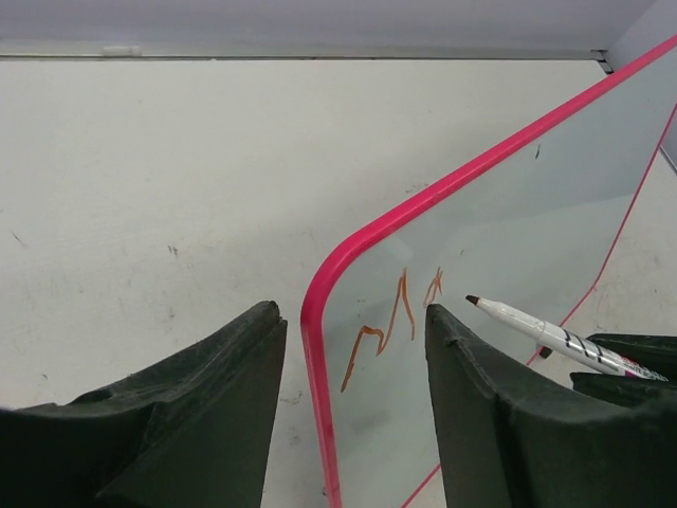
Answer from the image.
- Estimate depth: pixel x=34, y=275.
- roughly 37.6 centimetres
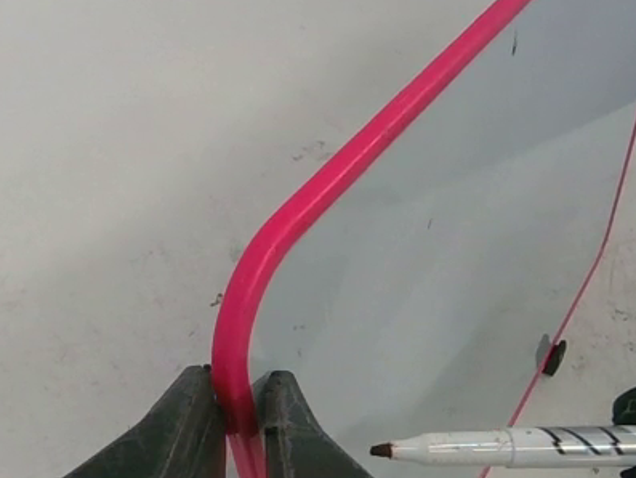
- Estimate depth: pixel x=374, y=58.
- roughly 62.4 centimetres
